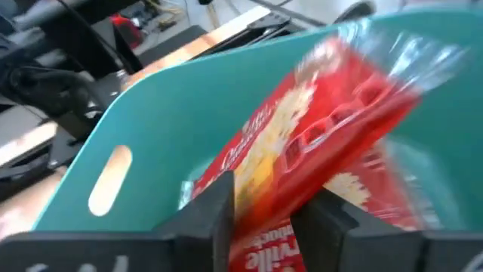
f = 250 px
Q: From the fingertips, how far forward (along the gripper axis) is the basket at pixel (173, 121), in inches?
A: 5.6 inches
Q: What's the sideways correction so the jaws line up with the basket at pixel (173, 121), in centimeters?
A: 7.9 centimeters left
